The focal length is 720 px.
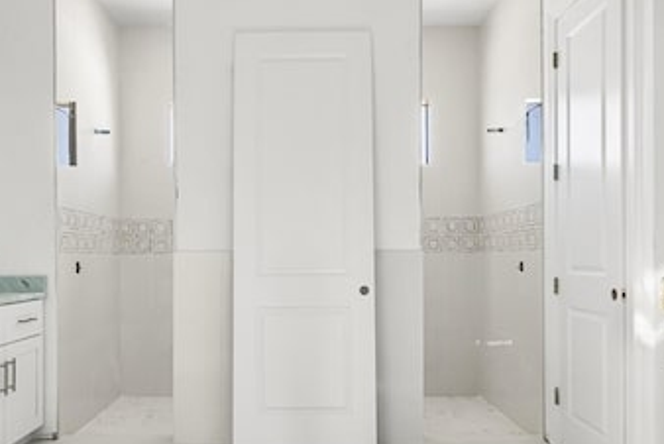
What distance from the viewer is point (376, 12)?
3.98 m

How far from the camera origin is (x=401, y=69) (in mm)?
3958

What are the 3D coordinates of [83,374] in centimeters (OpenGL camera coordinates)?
(-159, -97, -446)

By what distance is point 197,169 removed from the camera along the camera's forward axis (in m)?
3.92

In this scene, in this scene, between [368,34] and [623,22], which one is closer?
[623,22]

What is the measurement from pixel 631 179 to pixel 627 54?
0.52 m

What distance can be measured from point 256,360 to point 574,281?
1677mm

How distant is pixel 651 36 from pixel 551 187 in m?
1.18

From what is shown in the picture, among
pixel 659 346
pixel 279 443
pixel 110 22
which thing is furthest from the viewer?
pixel 110 22

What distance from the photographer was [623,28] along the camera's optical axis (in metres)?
3.11

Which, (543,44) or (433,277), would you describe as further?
(433,277)

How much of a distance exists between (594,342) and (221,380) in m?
1.94

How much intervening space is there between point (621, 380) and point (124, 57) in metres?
4.22

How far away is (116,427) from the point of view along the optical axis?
4.33 metres

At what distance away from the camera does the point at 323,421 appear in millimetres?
3748

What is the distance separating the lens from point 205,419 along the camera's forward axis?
3.88m

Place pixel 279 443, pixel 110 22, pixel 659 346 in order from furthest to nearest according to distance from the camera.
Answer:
1. pixel 110 22
2. pixel 279 443
3. pixel 659 346

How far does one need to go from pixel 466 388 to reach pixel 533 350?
122 cm

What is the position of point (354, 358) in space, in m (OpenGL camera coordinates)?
(0.12, -0.73, -3.77)

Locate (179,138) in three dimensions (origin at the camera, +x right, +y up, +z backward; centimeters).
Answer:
(-84, 45, -391)

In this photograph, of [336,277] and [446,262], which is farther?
[446,262]

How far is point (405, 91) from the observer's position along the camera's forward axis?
396 cm

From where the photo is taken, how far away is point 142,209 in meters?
5.47
